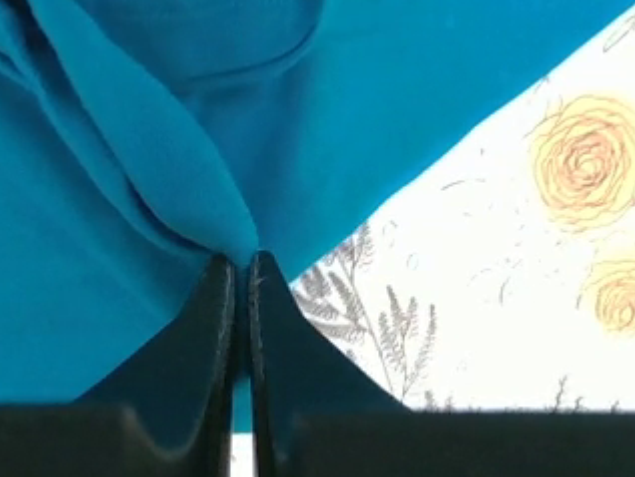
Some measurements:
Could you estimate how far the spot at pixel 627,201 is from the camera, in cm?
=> Approximately 22.2 cm.
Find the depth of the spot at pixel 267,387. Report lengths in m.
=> Approximately 0.087 m.
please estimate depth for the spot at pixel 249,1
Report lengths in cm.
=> Approximately 17.0 cm.
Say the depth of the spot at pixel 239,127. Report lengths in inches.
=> Approximately 7.3 in.
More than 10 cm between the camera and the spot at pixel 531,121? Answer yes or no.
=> Yes.
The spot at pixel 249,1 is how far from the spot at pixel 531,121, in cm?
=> Approximately 8.4 cm.
